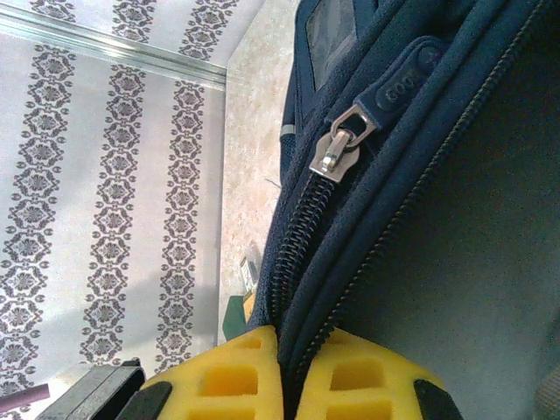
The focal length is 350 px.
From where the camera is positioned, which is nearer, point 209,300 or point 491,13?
point 491,13

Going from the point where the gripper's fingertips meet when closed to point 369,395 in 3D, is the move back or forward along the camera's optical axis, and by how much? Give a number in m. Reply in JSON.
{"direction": "back", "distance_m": 0.034}

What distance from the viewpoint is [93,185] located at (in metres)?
0.674

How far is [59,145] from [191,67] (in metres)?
0.329

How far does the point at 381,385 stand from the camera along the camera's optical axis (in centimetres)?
6.3

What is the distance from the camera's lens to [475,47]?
71 millimetres

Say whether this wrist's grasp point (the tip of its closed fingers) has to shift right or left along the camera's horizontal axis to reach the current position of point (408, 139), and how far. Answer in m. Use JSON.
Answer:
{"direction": "right", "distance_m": 0.026}

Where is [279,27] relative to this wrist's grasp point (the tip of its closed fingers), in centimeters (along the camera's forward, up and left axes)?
(44.0, 32.5, 0.2)

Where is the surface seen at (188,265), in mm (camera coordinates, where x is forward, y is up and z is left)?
(735, -111, 196)

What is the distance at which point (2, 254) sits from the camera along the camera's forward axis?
1.933 ft

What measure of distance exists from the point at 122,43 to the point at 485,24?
815 mm

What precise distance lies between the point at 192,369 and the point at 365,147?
61 mm

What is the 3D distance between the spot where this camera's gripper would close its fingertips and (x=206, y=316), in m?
0.685

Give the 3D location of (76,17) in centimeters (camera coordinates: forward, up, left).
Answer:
(66.4, 38.2, 39.7)

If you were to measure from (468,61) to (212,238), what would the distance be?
0.727 metres

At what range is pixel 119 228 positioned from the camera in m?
0.685

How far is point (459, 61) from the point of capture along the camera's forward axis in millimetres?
70

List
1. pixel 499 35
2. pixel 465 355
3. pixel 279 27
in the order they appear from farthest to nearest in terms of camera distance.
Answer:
pixel 279 27 > pixel 465 355 > pixel 499 35

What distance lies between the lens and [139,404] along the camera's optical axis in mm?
57

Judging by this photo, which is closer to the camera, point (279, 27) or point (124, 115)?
point (279, 27)

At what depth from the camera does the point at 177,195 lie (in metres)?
0.749

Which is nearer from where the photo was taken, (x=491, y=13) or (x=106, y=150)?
(x=491, y=13)

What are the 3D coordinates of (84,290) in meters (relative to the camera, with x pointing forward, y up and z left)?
(0.638, -0.144, 0.366)

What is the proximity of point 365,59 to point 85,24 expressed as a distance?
79.9 cm

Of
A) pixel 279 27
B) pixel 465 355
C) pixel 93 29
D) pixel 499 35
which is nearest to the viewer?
pixel 499 35

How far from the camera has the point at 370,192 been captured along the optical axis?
0.071 m

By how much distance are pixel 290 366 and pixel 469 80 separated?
0.226 ft
